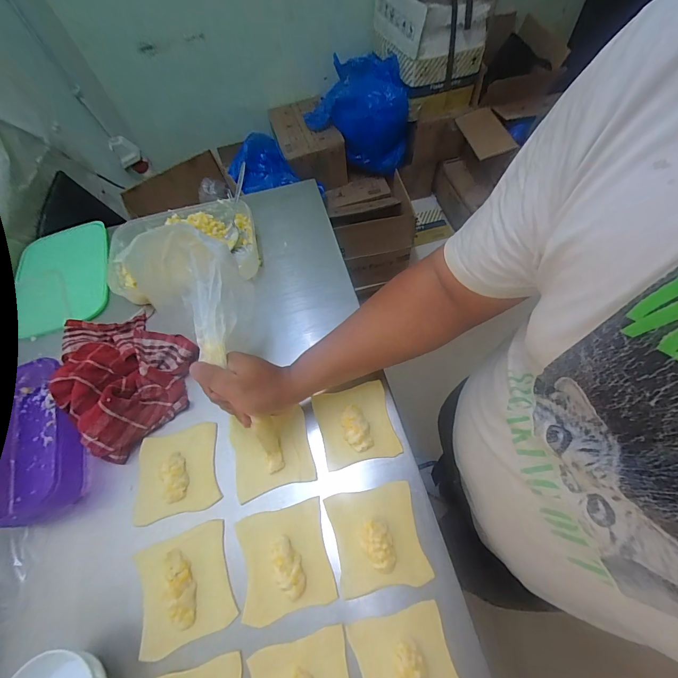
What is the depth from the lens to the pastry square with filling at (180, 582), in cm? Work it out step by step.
Edges: (221, 520), (140, 660)
True size across the line of sight ≈ 18.5 cm
Size in pixels = √((221 - 140)² + (660 - 520)²) = 162 px
Focal length ≈ 330 px
Depth = focal length · true size / size in pixels = 330 · 18.5 / 162 = 37.7 cm
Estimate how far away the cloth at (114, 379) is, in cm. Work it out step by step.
Edges: (124, 321), (123, 463)
True size across the line of sight ≈ 21.5 cm
Size in pixels = √((124 - 123)² + (463 - 321)²) = 142 px
Depth = focal length · true size / size in pixels = 330 · 21.5 / 142 = 50.0 cm
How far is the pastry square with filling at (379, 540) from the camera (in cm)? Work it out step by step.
Edges: (393, 481), (412, 586)
True size across the line of sight ≈ 12.4 cm
Size in pixels = √((412 - 393)² + (586 - 481)²) = 107 px
Depth = focal length · true size / size in pixels = 330 · 12.4 / 107 = 38.2 cm
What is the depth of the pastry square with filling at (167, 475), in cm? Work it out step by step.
Edges: (215, 423), (135, 525)
True size across the line of sight ≈ 17.2 cm
Size in pixels = √((215 - 135)² + (525 - 423)²) = 130 px
Depth = focal length · true size / size in pixels = 330 · 17.2 / 130 = 43.7 cm
